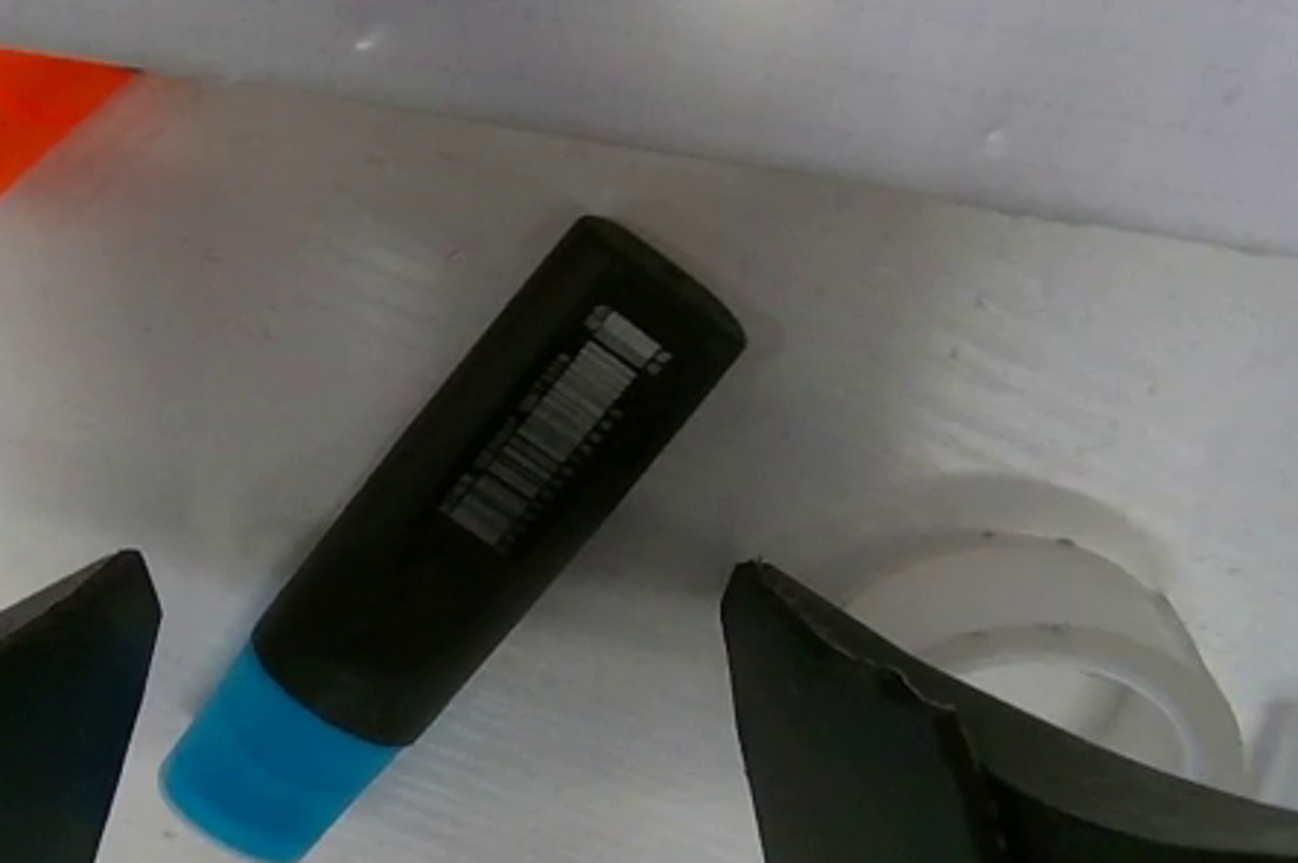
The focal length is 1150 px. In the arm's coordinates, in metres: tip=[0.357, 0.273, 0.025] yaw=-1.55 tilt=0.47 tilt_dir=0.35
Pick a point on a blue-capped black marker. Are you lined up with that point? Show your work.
Blue-capped black marker: at (500, 476)
Going straight down, the gripper lands at: (437, 590)
Offset right in the image ~ 0.009 m
Offset up in the image ~ 0.020 m
Image right, in the arm's axes = (cos(yaw), sin(yaw)) = (cos(-1.55), sin(-1.55)) = (0.021, -1.000)
Image up, in the arm's axes = (-sin(yaw), cos(yaw)) = (1.000, 0.021)
Move = offset right * image right + offset up * image up = 0.009 * (0.021, -1.000) + 0.020 * (1.000, 0.021) = (0.020, -0.009) m
New position = tip + move = (0.357, 0.273) + (0.020, -0.009) = (0.377, 0.264) m
Length of the move = sqrt(0.020**2 + (-0.009)**2) = 0.022 m
Lined up (within 0.02 m)? 0.022 >= 0.02, so no
